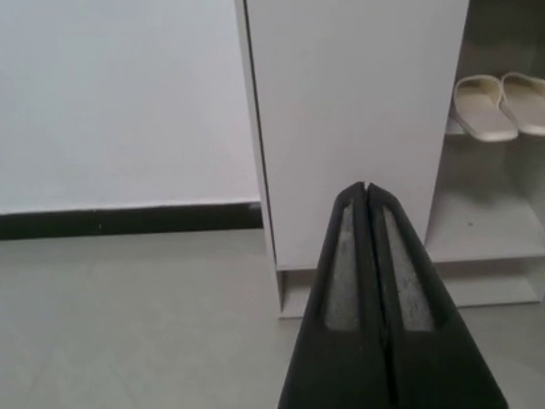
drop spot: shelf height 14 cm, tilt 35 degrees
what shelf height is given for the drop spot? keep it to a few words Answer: 14 cm
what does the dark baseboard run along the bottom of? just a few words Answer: the white wall
Depth estimate for pixel (516, 103), please. Answer: 0.588 meters
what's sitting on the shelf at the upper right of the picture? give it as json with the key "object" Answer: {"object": "pair of slippers"}
I'd like the distance from the camera to pixel (237, 90). Answer: 0.746 meters
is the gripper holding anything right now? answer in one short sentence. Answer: no, the gripper is closed and isn't holding anything.
Between the cream slippers at (515, 106) and pixel (42, 289), which is nearer the lens? Answer: the cream slippers at (515, 106)
